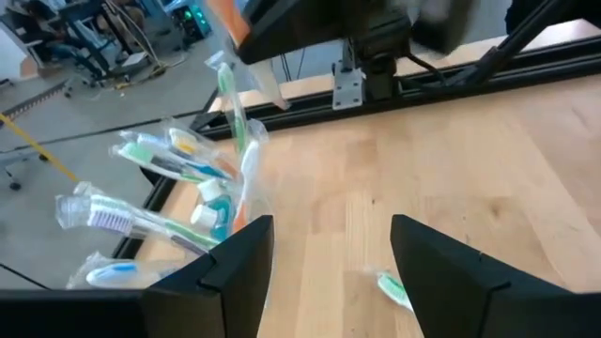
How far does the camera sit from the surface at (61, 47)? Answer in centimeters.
383.1
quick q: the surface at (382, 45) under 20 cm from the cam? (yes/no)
No.
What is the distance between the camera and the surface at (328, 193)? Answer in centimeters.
40.7
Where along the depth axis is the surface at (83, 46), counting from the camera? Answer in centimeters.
382.5
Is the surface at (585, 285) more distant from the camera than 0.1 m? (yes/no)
Yes.
